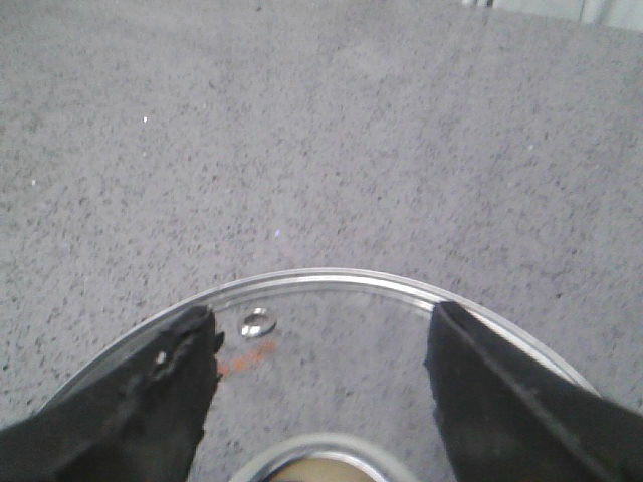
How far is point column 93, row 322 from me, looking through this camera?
About 238 millimetres.

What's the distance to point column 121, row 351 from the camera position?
About 225 millimetres.

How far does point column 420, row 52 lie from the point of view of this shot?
About 437 millimetres.

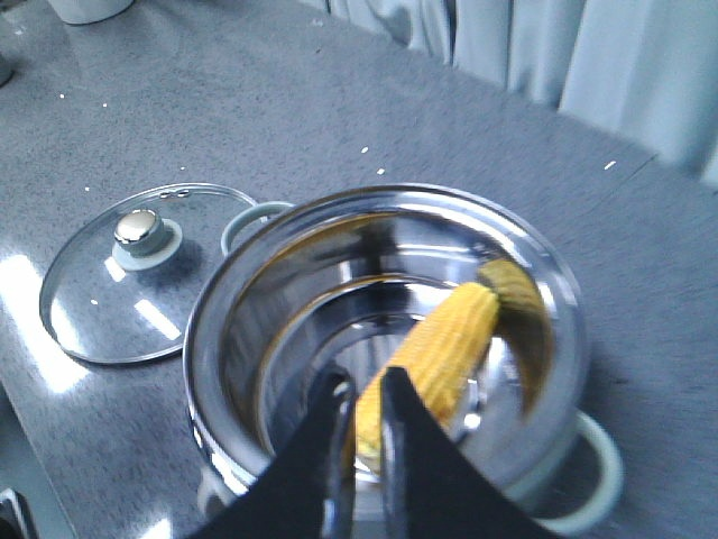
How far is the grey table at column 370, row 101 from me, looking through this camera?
About 724 millimetres.

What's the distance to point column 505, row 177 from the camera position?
About 590 millimetres.

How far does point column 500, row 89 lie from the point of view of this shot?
About 699 millimetres.

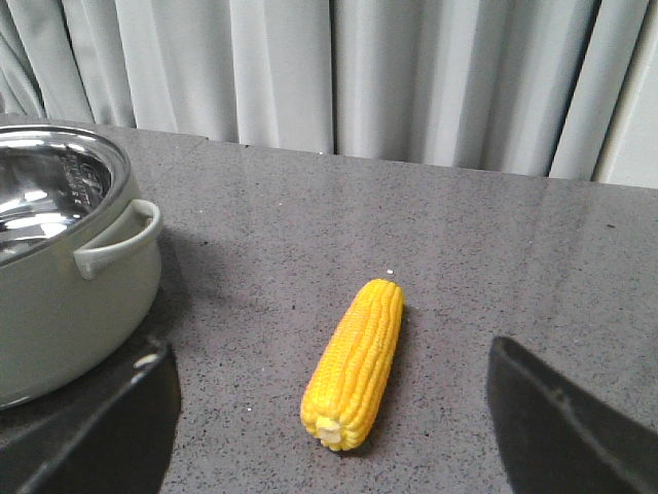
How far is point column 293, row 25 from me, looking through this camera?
About 636 millimetres.

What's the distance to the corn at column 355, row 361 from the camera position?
About 354 millimetres.

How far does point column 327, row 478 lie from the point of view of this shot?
About 336 millimetres.

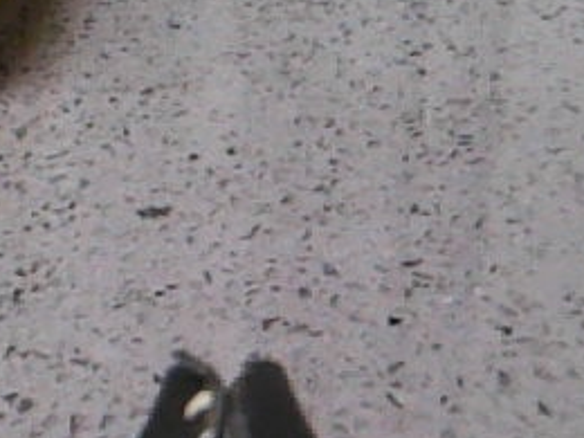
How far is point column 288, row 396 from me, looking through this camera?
About 98 millimetres.

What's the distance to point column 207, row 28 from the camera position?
About 251 millimetres.

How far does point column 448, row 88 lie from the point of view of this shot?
About 233 millimetres.

